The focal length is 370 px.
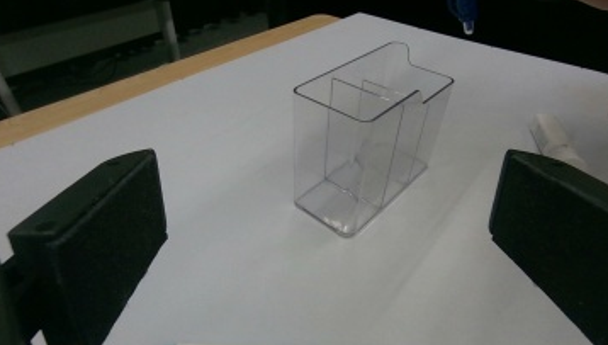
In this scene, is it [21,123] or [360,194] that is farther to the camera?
[21,123]

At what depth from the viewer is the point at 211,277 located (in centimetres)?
25.0

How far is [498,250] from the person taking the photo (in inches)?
10.68

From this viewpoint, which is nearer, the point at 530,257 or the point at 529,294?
the point at 530,257

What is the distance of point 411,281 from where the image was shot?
25.1cm

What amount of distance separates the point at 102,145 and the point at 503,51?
1.861 feet

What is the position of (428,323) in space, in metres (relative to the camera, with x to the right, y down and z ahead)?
(0.078, 0.094, 0.227)

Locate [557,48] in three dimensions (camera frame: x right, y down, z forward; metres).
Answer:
(0.491, -0.240, 0.718)

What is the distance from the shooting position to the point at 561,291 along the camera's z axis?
72mm

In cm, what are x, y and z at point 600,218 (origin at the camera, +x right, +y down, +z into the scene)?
(5.0, 0.8, 6.2)

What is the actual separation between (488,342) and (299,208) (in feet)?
0.522

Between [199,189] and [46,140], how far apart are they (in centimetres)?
18.5

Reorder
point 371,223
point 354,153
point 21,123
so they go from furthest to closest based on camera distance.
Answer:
point 21,123 > point 371,223 > point 354,153

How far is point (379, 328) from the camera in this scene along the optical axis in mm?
223

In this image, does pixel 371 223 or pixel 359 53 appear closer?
pixel 371 223

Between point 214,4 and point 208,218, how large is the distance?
2.478m

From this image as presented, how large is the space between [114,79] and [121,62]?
220 millimetres

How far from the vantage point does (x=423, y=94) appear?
310 millimetres

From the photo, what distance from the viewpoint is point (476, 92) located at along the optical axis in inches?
18.30

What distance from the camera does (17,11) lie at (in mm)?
1712

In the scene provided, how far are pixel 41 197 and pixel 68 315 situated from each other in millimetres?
306

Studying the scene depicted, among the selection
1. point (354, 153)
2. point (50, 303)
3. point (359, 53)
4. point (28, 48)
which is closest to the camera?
point (50, 303)

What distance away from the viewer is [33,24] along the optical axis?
1775mm
